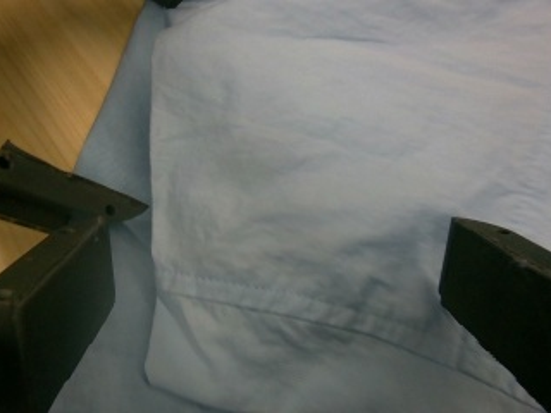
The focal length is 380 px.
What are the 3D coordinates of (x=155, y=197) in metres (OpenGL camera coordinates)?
(-0.036, 0.003, -0.110)

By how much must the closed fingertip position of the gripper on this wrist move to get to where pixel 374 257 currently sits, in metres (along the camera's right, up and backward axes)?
(0.030, -0.009, 0.000)

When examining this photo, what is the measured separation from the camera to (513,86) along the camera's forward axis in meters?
0.152

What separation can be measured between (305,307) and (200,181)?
4.8 cm

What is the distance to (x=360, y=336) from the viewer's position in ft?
0.358

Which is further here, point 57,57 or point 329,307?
point 57,57

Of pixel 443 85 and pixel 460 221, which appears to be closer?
pixel 460 221

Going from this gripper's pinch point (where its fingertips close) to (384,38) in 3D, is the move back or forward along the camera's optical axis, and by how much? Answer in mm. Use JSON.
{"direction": "forward", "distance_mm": 33}

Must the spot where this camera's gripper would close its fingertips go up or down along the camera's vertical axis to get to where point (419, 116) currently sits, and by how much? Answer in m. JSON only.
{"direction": "up", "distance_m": 0.038}

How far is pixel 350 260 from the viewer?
0.365ft

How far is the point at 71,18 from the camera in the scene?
0.142 m

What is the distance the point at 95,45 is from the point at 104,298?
108 mm

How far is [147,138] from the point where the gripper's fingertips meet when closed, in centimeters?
5.5

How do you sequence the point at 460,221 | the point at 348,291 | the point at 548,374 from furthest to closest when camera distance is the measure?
the point at 348,291 → the point at 460,221 → the point at 548,374

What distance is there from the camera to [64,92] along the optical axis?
131 millimetres

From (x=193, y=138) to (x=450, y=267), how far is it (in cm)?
7.7

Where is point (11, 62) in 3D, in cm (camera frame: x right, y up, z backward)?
(-9.9, 5.4, -13.2)

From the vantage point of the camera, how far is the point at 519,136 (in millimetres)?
144

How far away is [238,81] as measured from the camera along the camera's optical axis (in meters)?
0.113

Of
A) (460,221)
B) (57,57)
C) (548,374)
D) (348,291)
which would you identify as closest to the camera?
(548,374)

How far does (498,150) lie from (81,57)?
15.8cm

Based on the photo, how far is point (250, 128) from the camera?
112 mm

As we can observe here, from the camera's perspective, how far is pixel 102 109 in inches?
5.07

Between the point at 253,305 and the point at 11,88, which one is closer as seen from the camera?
the point at 253,305

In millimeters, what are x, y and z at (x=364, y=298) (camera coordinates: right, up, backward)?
(25, -27, -110)

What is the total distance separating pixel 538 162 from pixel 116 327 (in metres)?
0.154

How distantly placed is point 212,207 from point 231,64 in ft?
0.145
